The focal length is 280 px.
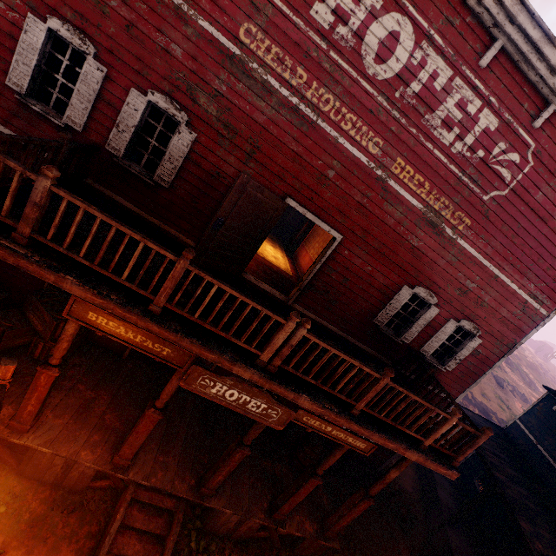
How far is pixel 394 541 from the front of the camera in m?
9.63

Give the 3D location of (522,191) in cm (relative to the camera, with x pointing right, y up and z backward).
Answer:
(626, 221, -712)

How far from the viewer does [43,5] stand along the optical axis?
17.0ft

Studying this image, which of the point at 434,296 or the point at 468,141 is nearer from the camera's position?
the point at 468,141

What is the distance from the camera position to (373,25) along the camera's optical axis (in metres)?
5.63

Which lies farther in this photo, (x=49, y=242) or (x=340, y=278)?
(x=340, y=278)

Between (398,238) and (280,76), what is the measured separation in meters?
4.72

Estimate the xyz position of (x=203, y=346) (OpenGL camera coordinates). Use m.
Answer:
(-1.14, -1.05, -4.27)

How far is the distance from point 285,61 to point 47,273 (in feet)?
19.1

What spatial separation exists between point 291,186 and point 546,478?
48.5 ft

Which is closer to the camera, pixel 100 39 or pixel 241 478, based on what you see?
pixel 100 39

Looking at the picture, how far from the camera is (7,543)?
4758mm

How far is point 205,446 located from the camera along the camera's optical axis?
7297mm

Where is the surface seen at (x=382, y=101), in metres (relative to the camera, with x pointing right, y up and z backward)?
(2.31, 3.91, -6.14)

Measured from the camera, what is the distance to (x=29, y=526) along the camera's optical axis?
506 cm

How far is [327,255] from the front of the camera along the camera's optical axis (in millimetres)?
7246

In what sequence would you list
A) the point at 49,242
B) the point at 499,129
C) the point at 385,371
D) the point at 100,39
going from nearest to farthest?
the point at 49,242
the point at 385,371
the point at 100,39
the point at 499,129

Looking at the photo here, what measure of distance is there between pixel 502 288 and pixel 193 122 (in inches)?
371

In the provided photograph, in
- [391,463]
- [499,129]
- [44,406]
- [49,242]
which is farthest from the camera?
[391,463]

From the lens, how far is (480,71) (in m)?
6.06

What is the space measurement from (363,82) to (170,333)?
6377mm

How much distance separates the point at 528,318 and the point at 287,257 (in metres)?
8.79

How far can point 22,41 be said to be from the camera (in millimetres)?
5297
